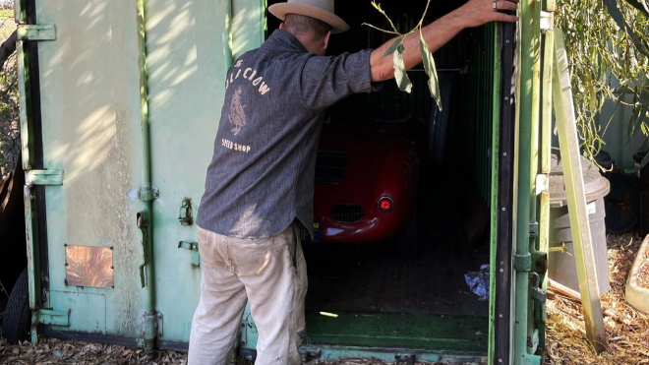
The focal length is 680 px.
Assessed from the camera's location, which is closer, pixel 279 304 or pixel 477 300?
pixel 279 304

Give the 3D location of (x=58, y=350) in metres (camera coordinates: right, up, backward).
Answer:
(-1.75, -1.11, -4.48)

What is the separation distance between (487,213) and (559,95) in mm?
2064

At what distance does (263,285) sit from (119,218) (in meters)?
1.50

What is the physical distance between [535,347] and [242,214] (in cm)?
210

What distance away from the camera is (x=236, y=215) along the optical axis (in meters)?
3.28

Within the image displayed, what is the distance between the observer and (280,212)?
3273 millimetres

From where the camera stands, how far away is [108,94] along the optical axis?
168 inches

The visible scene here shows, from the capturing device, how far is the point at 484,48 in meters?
6.85

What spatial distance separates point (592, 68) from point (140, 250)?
3.33 m

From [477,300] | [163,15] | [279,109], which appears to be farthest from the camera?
[477,300]

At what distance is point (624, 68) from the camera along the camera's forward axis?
4.47m

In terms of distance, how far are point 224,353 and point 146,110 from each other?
159 centimetres

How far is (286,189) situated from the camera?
129 inches

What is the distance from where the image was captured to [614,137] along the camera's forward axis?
7633mm

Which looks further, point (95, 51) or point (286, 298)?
point (95, 51)

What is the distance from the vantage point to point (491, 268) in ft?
11.2

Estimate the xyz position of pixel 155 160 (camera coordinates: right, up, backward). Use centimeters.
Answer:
(-106, 14, -427)

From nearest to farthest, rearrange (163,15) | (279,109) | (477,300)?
1. (279,109)
2. (163,15)
3. (477,300)

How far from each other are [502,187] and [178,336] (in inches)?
93.3

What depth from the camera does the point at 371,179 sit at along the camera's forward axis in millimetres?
5602

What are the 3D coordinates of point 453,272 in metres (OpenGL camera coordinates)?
(1.09, -0.75, -5.73)

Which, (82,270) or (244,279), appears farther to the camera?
(82,270)
